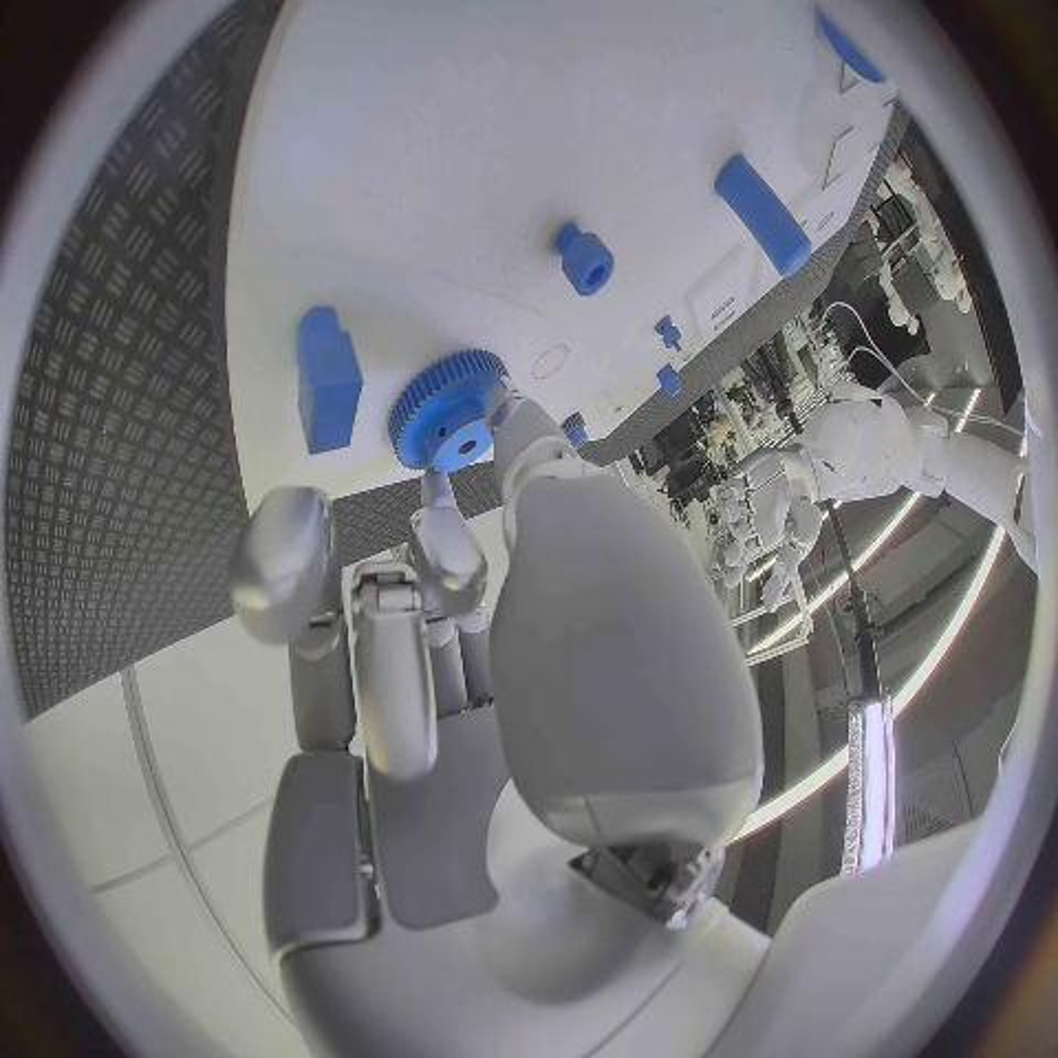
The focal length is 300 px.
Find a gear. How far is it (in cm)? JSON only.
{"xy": [452, 415], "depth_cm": 11.6}
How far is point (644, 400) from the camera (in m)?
0.354
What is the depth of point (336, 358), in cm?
5.5
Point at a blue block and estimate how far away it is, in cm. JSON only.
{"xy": [329, 378], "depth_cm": 5.4}
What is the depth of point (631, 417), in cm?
39.2
